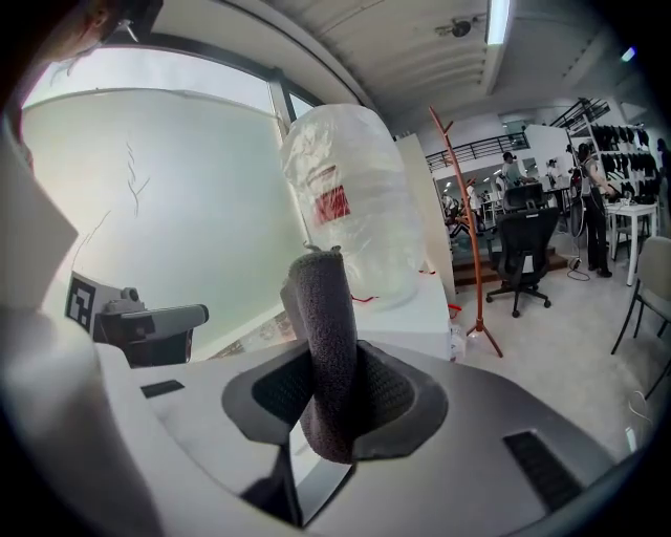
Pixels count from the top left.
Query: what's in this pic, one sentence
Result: A gripper's dark jaws hold a rolled dark grey cloth upright, with a large plastic-wrapped object behind it in a busy workspace.
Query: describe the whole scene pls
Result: It's a fisheye view of an indoor workspace, with a gripper holding a rolled grey cloth in the foreground. Behind it are a big translucent plastic bag with a red patch, a frosted panel on the left and an orange-brown coat stand. On the right there are black office chairs, people standing around, a white table and a rack of dark items.
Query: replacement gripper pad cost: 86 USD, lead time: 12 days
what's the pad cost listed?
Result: 86 USD
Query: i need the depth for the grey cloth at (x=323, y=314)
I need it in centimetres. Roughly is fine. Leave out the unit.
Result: 9
